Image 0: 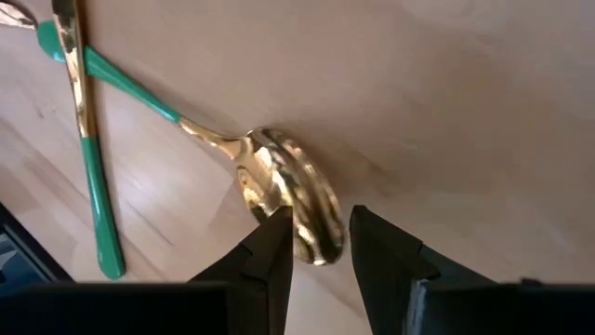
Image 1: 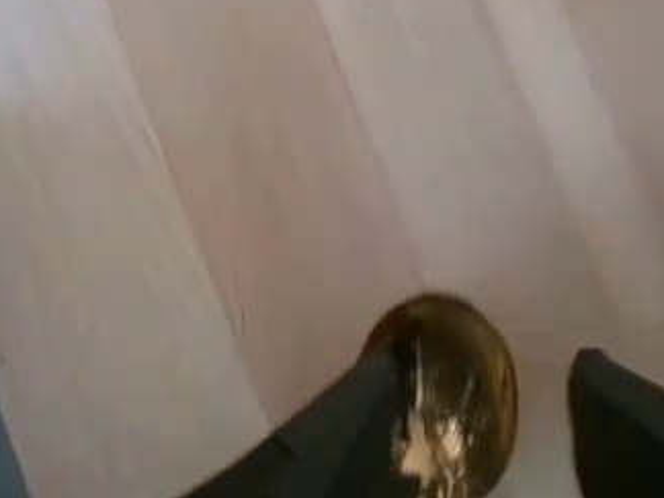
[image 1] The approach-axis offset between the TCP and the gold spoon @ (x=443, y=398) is 2.1 cm.
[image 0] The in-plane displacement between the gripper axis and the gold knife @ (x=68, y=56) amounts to 13.6 cm to the left and 5.5 cm up.
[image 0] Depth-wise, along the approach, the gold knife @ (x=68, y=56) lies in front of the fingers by 8.1 cm.
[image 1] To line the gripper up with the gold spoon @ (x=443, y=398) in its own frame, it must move 1.4 cm down.
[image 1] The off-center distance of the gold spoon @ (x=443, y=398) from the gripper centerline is 0.5 cm to the left.
